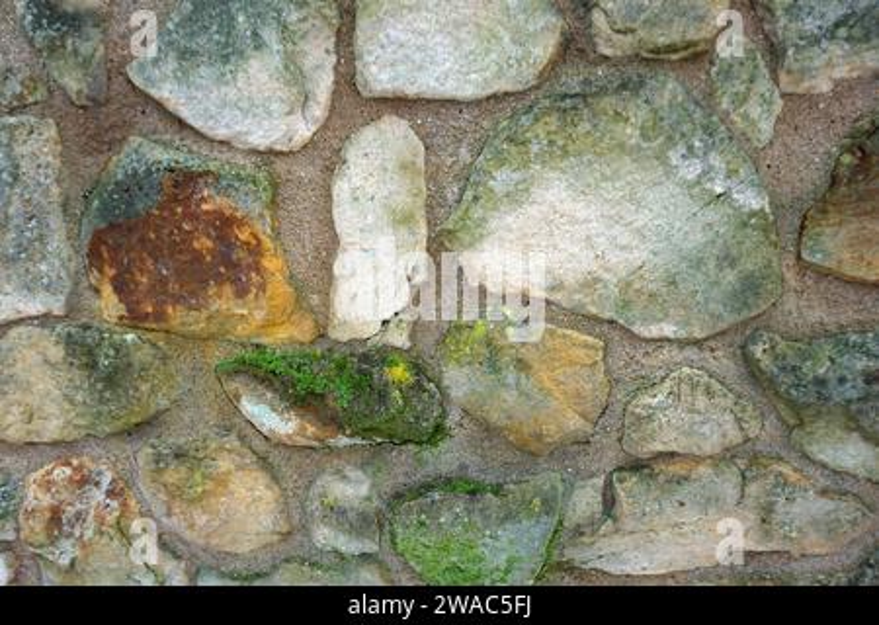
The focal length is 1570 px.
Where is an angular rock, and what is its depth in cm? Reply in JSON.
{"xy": [624, 208], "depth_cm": 182.9}
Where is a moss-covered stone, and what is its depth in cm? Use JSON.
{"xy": [479, 532], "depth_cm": 195.2}
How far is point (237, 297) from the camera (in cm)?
187.3
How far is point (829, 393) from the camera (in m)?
1.871
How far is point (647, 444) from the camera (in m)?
1.937
